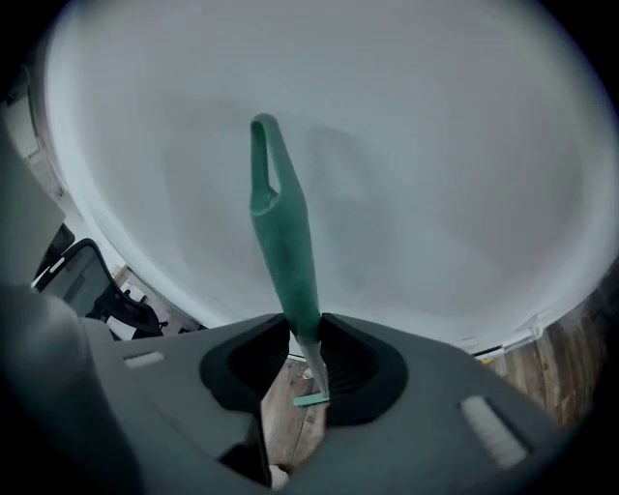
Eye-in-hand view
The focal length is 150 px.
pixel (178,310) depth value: 0.826 m
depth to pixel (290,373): 0.546 m
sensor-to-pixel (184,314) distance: 0.863 m
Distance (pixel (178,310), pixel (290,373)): 0.929 m
